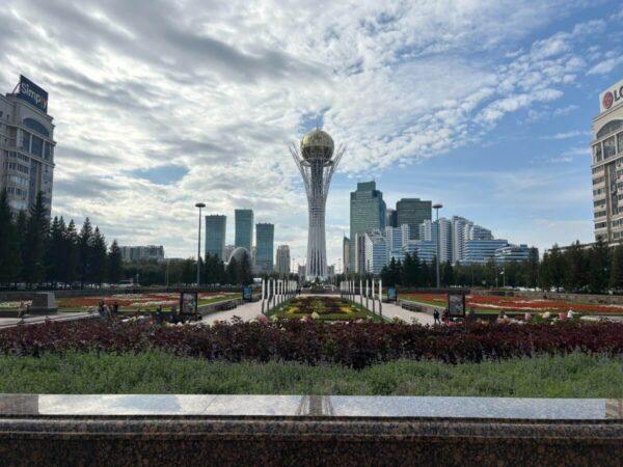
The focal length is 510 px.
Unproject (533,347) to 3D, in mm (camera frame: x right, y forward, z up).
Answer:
(3939, 9148, -2020)

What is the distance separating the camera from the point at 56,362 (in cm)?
791

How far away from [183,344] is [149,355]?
1400mm

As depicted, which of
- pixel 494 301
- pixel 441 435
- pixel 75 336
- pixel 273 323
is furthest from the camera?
pixel 494 301

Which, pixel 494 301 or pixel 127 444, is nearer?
pixel 127 444

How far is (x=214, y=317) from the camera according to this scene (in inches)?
1074

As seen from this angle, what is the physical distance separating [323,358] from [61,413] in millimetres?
5318

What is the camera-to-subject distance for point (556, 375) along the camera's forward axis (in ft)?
23.4

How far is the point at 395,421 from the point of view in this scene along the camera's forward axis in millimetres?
3729

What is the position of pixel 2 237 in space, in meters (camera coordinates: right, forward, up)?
(-27.51, 45.84, -0.32)

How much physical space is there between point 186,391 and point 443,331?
6.75 meters

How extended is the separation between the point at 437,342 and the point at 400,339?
0.77 meters

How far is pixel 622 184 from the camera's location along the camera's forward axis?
246 ft

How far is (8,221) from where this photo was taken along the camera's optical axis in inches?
1852

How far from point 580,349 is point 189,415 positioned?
8.27 metres

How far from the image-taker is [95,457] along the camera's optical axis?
3.79m

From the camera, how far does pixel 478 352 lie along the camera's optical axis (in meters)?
9.55

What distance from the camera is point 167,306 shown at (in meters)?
33.9

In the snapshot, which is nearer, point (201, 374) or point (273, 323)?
point (201, 374)

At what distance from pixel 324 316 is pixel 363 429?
23.8 meters

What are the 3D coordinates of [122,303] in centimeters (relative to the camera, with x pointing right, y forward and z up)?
(-1371, 3725, -507)

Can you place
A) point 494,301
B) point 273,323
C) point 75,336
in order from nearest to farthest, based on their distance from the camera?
point 75,336 → point 273,323 → point 494,301

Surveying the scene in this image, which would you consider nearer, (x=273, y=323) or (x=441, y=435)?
(x=441, y=435)
